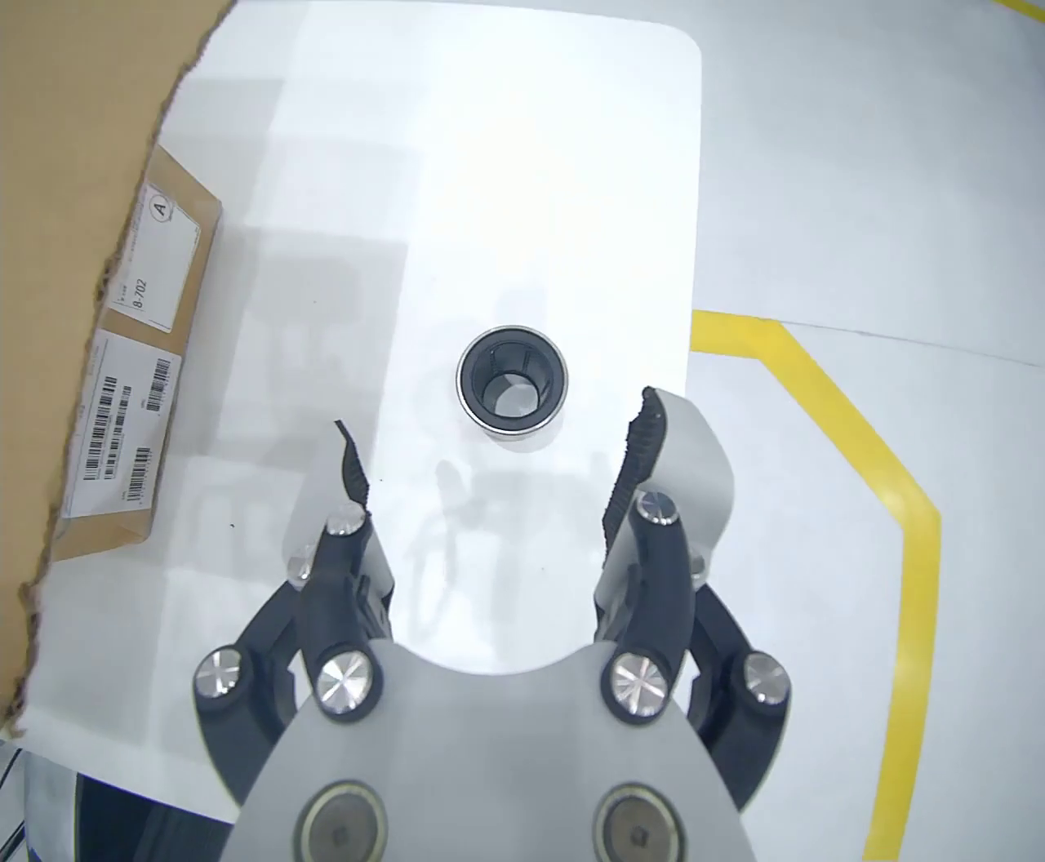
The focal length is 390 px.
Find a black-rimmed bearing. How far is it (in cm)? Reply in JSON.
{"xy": [506, 357], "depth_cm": 20.1}
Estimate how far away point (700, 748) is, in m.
0.051
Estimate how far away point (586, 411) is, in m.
0.241
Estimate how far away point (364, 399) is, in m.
0.246
